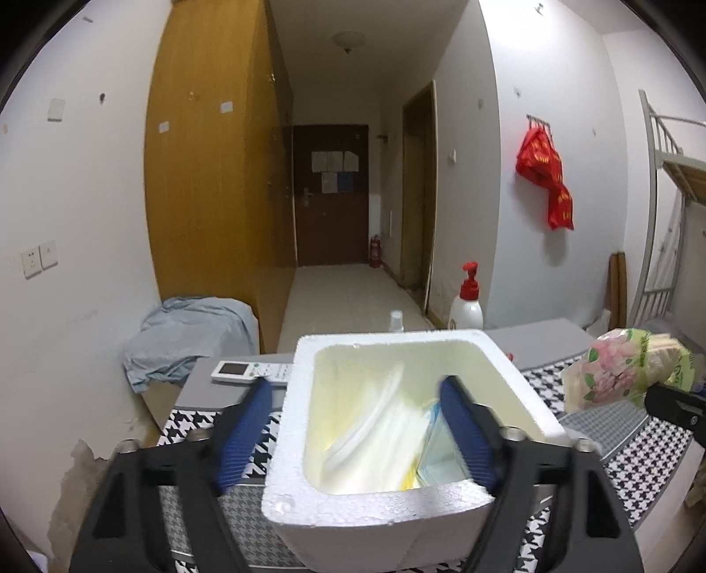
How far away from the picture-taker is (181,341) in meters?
0.973

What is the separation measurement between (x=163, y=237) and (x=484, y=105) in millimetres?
1904

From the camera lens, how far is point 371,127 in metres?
3.189

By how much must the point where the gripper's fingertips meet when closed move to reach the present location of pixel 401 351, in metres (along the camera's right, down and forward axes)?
(0.042, 0.006, 0.109)

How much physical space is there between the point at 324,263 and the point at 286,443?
3868 mm

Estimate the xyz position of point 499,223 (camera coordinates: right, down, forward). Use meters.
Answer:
(0.761, -0.443, 1.243)

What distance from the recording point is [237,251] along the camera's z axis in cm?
123.9

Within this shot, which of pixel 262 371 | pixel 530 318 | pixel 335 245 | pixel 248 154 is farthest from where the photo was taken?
pixel 335 245

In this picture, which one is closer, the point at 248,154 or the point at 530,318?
the point at 248,154

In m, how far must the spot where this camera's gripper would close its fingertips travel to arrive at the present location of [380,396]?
0.139

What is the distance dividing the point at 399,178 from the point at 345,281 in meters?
1.360

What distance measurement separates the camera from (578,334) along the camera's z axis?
0.529m

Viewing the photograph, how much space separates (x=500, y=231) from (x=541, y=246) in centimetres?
35.9

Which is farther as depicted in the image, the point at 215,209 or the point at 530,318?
the point at 530,318

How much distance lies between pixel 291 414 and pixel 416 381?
0.446 feet

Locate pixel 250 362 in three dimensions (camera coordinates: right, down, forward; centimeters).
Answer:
(-18.6, 9.9, 45.2)

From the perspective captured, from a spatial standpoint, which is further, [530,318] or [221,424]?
[530,318]

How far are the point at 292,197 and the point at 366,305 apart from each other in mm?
1950

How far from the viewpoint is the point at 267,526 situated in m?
0.200

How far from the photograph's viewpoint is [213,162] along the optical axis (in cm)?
103.8

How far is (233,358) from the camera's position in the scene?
475mm

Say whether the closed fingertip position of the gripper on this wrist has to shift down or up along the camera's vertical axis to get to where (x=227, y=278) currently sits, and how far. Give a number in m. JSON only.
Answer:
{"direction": "up", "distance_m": 0.183}

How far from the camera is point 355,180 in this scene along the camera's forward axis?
137.61 inches

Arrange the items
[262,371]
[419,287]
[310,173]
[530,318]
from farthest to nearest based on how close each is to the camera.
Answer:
[310,173] > [419,287] > [530,318] > [262,371]

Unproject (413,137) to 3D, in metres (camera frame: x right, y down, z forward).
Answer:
(0.597, -1.731, 2.335)

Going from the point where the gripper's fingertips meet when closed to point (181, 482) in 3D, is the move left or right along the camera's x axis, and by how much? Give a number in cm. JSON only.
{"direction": "left", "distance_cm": 4.6}

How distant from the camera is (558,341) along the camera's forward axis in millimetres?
505
